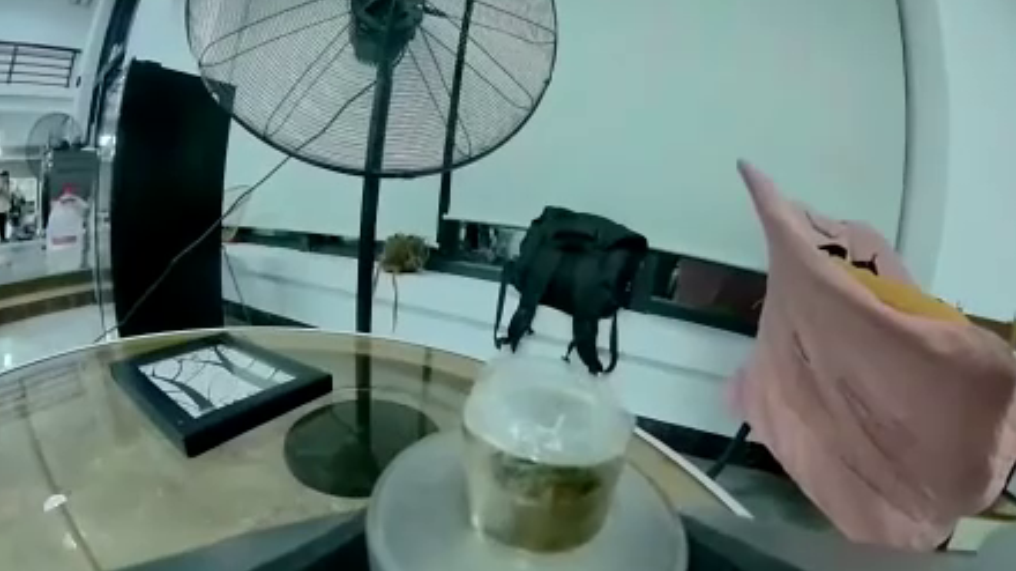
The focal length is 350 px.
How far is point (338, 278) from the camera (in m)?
1.448
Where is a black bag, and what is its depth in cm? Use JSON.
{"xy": [569, 269], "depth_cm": 108.7}
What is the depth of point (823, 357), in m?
0.514
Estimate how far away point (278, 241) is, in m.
1.922
